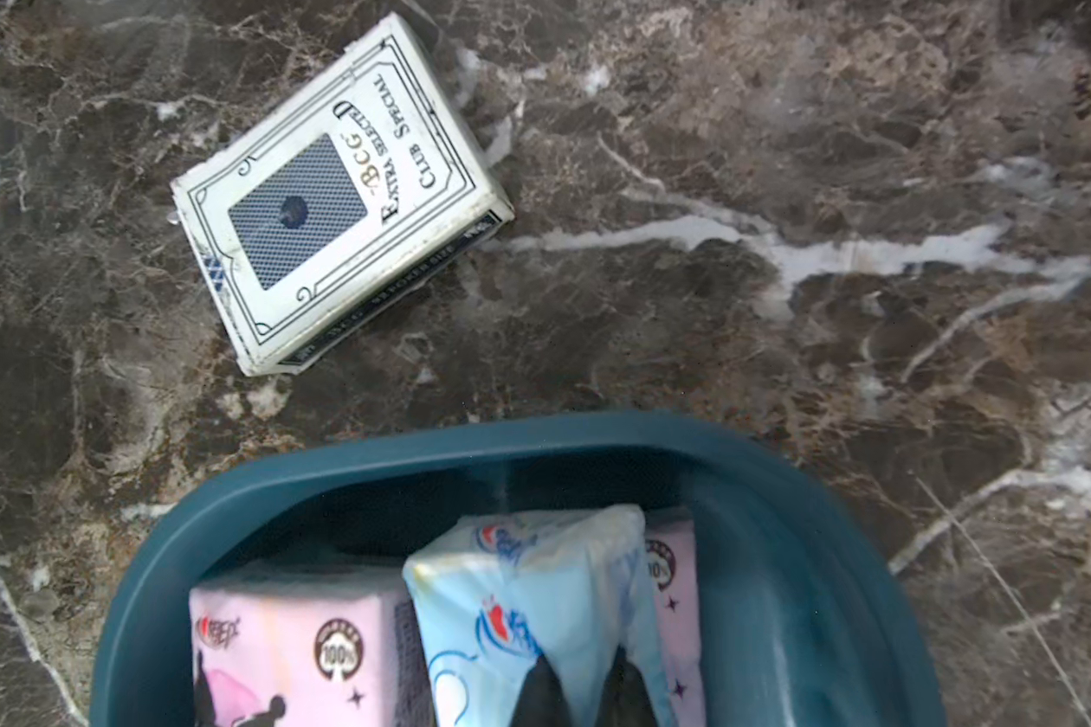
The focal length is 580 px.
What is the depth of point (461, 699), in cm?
11.0
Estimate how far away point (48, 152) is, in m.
0.228
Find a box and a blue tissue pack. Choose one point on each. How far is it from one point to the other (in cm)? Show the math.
Box: pixel (349, 196), depth: about 17.5 cm
Blue tissue pack: pixel (527, 586), depth: about 10.3 cm
Difference across the image: about 10.1 cm
Depth difference = 17.5 - 10.3 = 7.2 cm
Distance = sqrt(difference across the image^2 + depth difference^2) = sqrt(10.1^2 + 7.2^2) = 12.4 cm
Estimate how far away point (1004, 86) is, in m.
0.159
